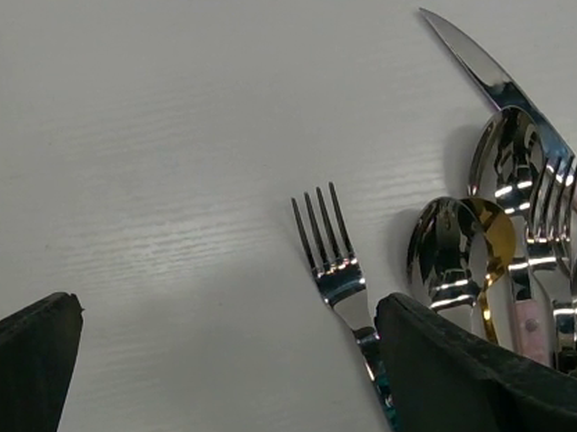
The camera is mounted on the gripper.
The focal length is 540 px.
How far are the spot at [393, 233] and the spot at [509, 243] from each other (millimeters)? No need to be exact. around 57 mm
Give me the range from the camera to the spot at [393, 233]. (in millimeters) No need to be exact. around 281 mm
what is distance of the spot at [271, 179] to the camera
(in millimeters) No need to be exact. around 276 mm
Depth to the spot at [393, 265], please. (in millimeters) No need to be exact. around 279 mm
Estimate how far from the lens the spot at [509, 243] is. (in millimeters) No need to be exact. around 276 mm
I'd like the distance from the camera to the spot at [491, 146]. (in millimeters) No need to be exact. around 271 mm
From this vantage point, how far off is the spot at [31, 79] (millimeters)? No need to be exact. around 266 mm
